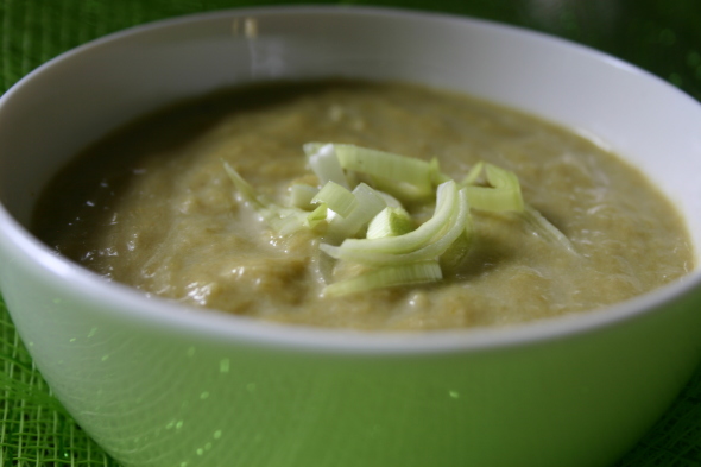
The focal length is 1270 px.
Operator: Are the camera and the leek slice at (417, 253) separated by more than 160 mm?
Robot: yep
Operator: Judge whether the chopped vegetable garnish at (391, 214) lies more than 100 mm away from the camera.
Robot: yep
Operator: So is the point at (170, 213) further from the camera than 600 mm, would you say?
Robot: nope
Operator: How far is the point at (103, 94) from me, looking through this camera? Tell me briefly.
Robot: 270 mm.
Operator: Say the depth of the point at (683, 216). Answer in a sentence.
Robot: The point at (683, 216) sits about 252 mm away.
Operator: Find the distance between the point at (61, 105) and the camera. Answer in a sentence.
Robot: It's about 256 mm away.
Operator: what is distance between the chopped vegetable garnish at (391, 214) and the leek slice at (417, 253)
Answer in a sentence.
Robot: My estimate is 10 mm.
